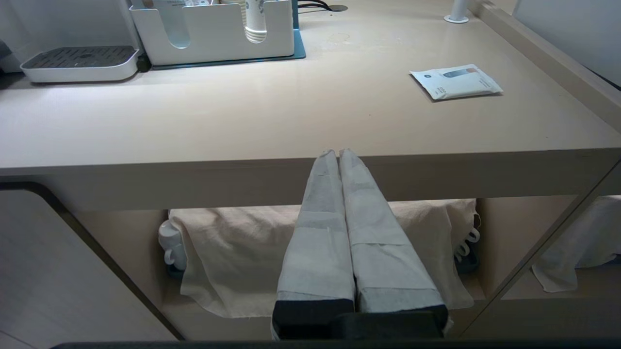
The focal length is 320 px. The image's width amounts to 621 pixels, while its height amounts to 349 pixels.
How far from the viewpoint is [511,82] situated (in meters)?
0.537

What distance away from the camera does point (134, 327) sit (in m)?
0.801

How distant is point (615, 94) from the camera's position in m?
0.459

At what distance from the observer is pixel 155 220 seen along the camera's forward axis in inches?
28.77

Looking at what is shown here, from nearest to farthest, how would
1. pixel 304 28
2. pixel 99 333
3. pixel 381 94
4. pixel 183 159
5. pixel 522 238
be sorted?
pixel 183 159, pixel 381 94, pixel 522 238, pixel 304 28, pixel 99 333

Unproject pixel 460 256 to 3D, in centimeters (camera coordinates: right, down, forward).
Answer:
(38.8, 19.9, 79.9)

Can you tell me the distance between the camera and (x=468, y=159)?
418 mm

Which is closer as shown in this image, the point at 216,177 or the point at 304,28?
the point at 216,177

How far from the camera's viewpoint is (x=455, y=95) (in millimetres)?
500

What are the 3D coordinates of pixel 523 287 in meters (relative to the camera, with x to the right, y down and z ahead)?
(0.548, 0.279, 0.793)

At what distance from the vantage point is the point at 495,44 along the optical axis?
0.648m

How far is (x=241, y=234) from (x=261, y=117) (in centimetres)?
35.6

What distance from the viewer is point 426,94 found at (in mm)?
515

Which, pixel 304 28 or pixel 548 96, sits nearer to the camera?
pixel 548 96

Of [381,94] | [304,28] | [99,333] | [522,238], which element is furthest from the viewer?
[99,333]

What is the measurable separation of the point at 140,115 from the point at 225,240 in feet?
1.174

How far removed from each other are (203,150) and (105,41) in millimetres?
394

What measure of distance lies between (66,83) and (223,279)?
0.526m

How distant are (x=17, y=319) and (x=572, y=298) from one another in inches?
53.26

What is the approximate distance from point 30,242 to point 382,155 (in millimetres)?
592

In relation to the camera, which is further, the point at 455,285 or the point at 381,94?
the point at 455,285

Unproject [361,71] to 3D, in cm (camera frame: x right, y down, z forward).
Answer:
(9.6, -19.8, 57.9)

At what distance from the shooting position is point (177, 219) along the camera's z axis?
2.394ft
